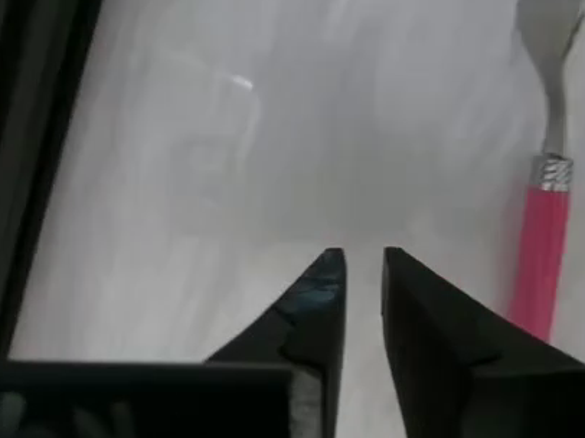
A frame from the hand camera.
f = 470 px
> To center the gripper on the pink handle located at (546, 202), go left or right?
right
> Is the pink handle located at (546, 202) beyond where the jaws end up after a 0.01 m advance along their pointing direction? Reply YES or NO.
YES
